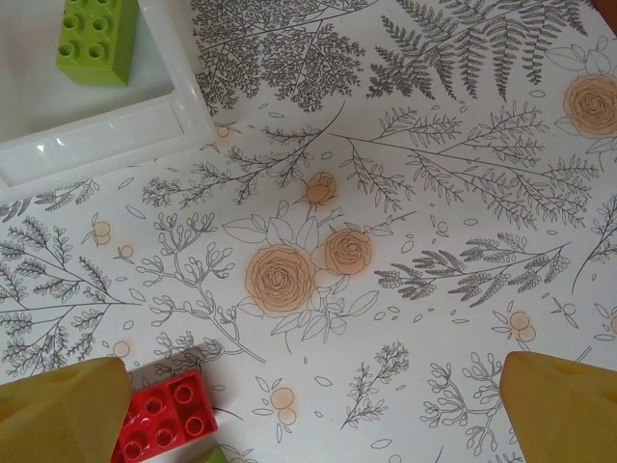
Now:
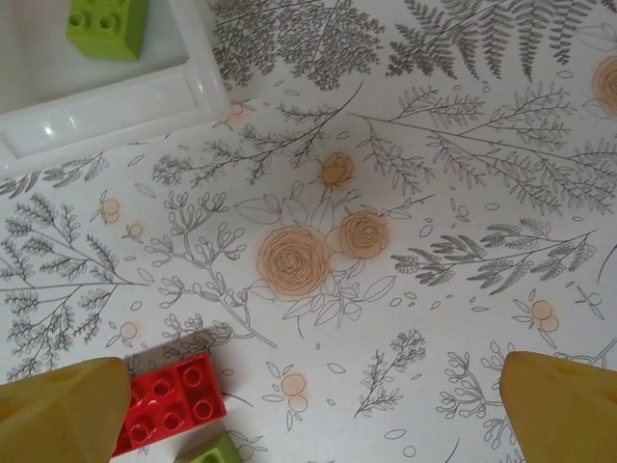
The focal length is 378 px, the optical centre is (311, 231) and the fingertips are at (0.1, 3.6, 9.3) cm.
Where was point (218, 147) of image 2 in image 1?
[205, 168]
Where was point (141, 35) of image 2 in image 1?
[129, 63]
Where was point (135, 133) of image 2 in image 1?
[124, 159]
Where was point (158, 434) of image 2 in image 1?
[151, 451]
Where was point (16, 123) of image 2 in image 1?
[9, 153]
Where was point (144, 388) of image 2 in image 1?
[137, 406]
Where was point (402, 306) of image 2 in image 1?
[386, 319]
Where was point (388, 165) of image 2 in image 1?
[370, 184]
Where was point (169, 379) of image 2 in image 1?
[161, 397]
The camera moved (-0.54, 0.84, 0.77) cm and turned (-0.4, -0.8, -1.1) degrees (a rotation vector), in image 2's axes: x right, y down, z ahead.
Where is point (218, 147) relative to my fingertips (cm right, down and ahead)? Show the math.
Same point in image 1: (205, 168)
Lens distortion: small
Without the rotation = (205, 168) rotated by (0.4, 0.8, 1.1) degrees = (212, 164)
Shift in y = 164 − 147 = 17 px
Pixels from centre = 164 − 231 = -67 px
Depth = (focal length × move down − pixels from centre × move ahead) / shift = (378 × 0.84 − (-67) × 0.77) / 17 = (317.52 − (-51.59)) / 17 = 369.11 / 17 = 21.7 cm
Right of the camera = (x − centre x) × depth / focal length = (218 − 311) × 21.7 / 378 = -5.3 cm
Down from the camera = (y − centre y) × depth / focal length = (147 − 231) × 21.7 / 378 = -4.8 cm
Offset = (right, down, depth) − fingertips = (-5.3, -4.8, 21.7) − (0.1, 3.6, 9.3) = (-5.4, -8.4, 12.4) cm
Between the fingers? no
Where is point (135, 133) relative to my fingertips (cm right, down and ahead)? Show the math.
Same point in image 1: (124, 159)
Lens distortion: small
Without the rotation = (124, 159) rotated by (0.4, 0.8, 1.1) degrees = (132, 153)
Shift in y = 153 − 133 = 20 px
Pixels from centre = 153 − 231 = -78 px
Depth = (focal length × move down − pixels from centre × move ahead) / shift = (378 × 0.84 − (-78) × 0.77) / 20 = (317.52 − (-60.06)) / 20 = 377.58 / 20 = 18.9 cm
Right of the camera = (x − centre x) × depth / focal length = (135 − 311) × 18.9 / 378 = -8.8 cm
Down from the camera = (y − centre y) × depth / focal length = (133 − 231) × 18.9 / 378 = -4.9 cm
Offset = (right, down, depth) − fingertips = (-8.8, -4.9, 18.9) − (0.1, 3.6, 9.3) = (-8.9, -8.5, 9.6) cm
Between the fingers? no
